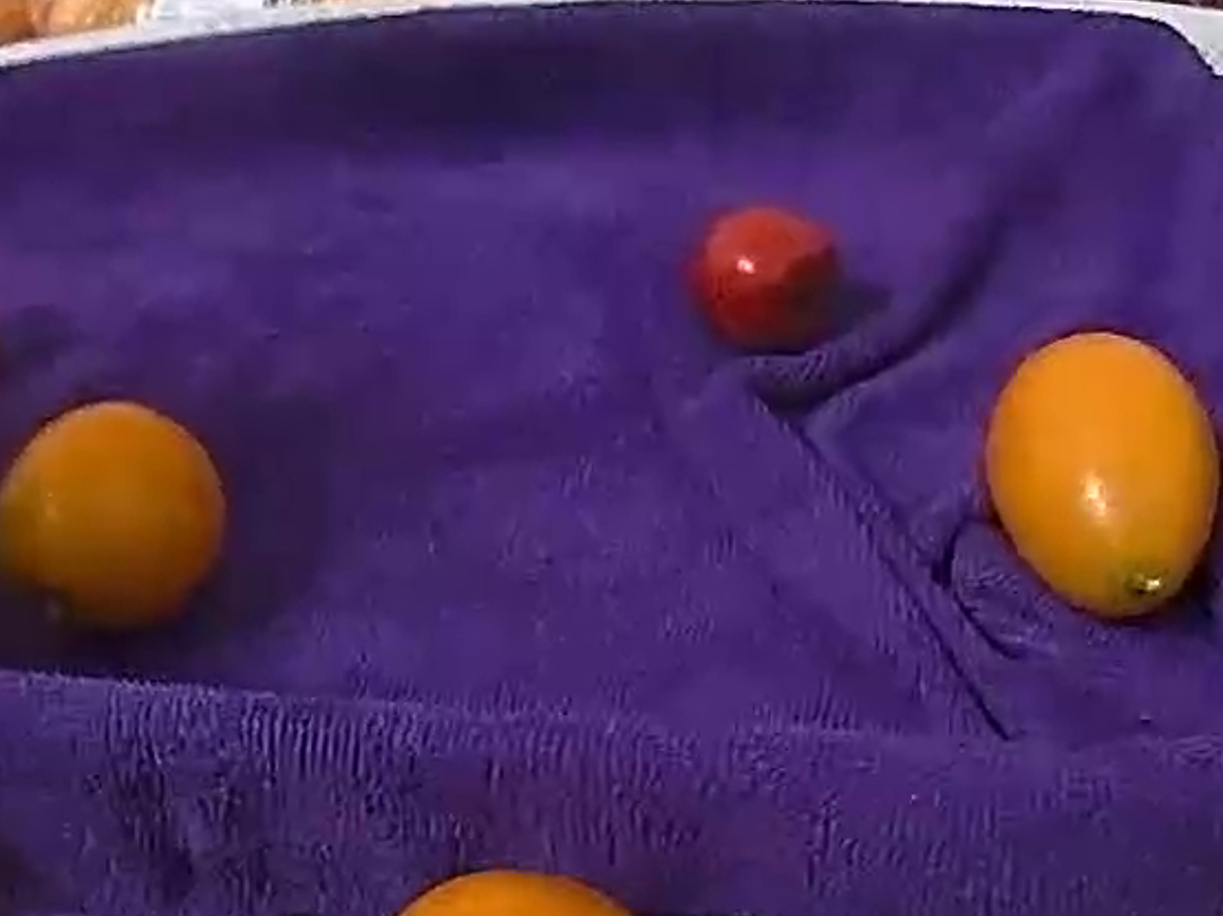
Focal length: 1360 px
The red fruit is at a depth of 21 cm.
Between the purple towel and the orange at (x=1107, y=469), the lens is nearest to the orange.
